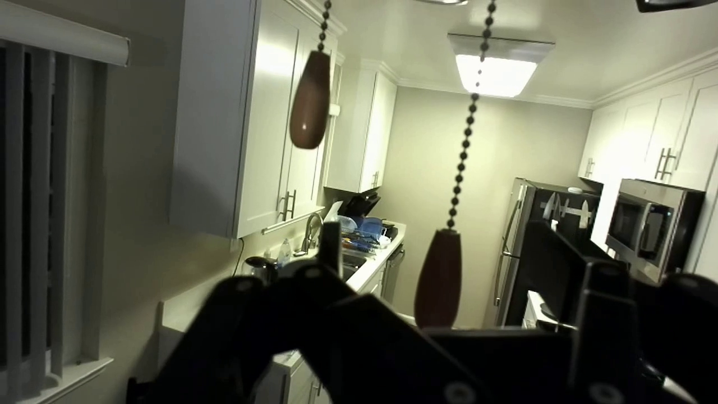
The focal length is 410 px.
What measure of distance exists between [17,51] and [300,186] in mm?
1340

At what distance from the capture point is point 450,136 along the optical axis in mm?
4088

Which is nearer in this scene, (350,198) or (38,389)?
(38,389)

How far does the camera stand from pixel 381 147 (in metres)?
3.998

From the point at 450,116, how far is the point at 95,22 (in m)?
3.284

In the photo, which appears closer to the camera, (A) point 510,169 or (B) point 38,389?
(B) point 38,389

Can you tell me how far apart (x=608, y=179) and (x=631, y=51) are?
1.101 meters

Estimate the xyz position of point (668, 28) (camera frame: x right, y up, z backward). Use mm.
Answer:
(1215, 690, -1634)

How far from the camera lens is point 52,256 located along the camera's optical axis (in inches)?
52.18

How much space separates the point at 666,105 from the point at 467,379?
267.7 centimetres

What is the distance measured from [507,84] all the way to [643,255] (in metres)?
1.372

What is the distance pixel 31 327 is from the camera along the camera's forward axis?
1309mm

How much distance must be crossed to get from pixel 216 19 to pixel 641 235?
211.6 cm

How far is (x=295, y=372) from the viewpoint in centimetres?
182.6

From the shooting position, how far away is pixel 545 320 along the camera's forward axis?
2.658m

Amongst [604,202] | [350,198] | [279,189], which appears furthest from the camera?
[350,198]

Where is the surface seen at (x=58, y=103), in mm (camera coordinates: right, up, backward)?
(-909, 298, -1237)

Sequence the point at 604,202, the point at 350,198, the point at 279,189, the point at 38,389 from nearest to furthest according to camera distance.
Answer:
the point at 38,389 < the point at 279,189 < the point at 604,202 < the point at 350,198

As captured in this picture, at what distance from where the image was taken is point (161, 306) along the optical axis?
182.7 centimetres

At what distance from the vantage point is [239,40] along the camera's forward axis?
156.6cm

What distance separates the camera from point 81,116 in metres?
1.318

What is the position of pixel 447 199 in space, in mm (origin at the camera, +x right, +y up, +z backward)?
(871, 35, -4186)

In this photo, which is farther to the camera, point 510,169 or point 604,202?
point 510,169
